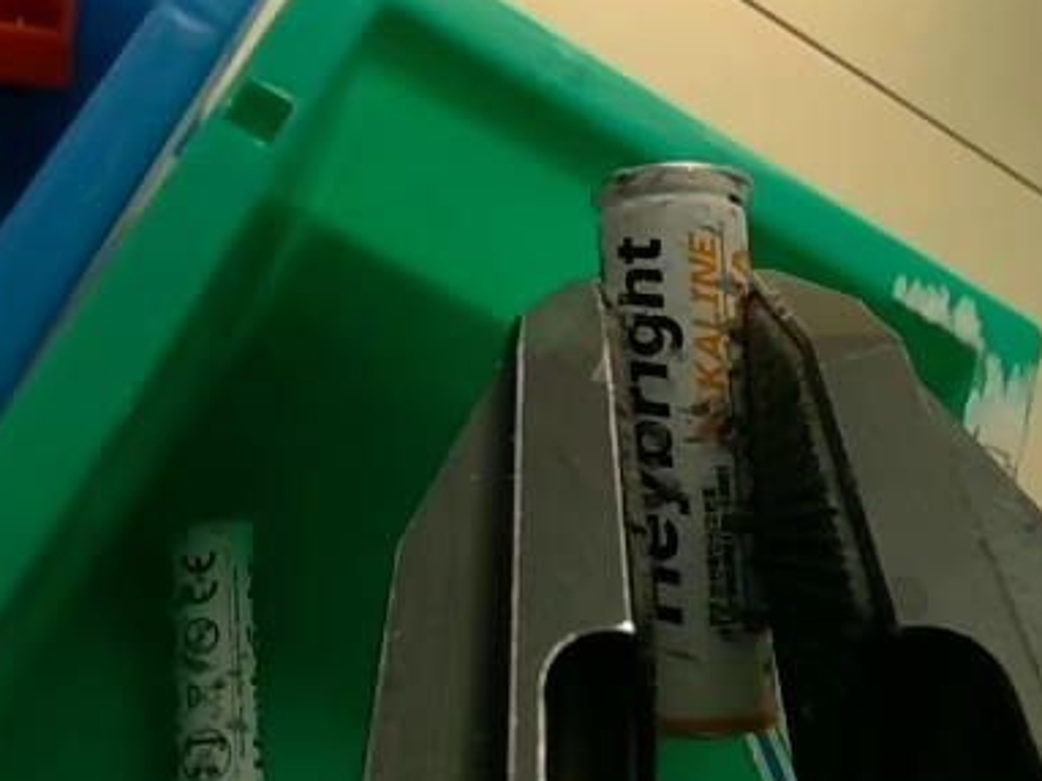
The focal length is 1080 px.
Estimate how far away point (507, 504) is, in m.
0.066
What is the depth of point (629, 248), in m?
0.092
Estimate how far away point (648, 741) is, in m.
0.061
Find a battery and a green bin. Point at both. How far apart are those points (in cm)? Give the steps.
Battery: at (673, 224), depth ≈ 9.1 cm
Green bin: at (278, 352), depth ≈ 19.3 cm
Gap across the image ≈ 6.0 cm
Depth gap = 19.3 − 9.1 = 10.2 cm
Distance = √(gap across the image² + depth gap²) = √(6.0² + 10.2²) = 11.8 cm
